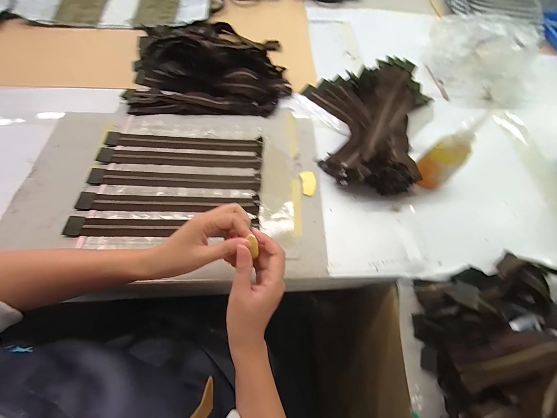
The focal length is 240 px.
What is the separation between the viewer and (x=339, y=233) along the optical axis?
0.436 m

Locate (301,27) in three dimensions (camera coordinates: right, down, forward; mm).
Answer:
(68, -536, 714)

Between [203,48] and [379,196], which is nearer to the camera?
[379,196]

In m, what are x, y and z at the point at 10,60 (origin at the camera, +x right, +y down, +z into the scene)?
(-0.692, -0.384, 0.625)

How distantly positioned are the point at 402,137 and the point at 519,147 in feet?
0.932

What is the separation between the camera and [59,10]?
2.141 feet

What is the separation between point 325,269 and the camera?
1.318ft

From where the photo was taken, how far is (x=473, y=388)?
0.295 metres

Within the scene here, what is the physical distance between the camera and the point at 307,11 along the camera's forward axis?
73.9cm

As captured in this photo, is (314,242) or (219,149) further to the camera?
(219,149)

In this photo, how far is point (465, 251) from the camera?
43.5 centimetres

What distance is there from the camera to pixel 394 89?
536 mm

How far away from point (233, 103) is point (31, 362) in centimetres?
51.9

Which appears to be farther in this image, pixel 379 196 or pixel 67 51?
pixel 67 51

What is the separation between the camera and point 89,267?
286 millimetres

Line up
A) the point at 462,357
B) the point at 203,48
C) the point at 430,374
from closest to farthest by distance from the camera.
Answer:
1. the point at 462,357
2. the point at 430,374
3. the point at 203,48

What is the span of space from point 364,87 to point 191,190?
458mm

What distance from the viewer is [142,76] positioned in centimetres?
57.3

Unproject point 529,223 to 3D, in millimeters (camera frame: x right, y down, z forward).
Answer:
(503, 29, 484)

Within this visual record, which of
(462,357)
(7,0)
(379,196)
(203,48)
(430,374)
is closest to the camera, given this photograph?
(462,357)

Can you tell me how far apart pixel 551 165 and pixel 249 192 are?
661 millimetres

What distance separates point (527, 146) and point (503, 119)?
8.0 centimetres

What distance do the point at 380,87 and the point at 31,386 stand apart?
2.278 feet
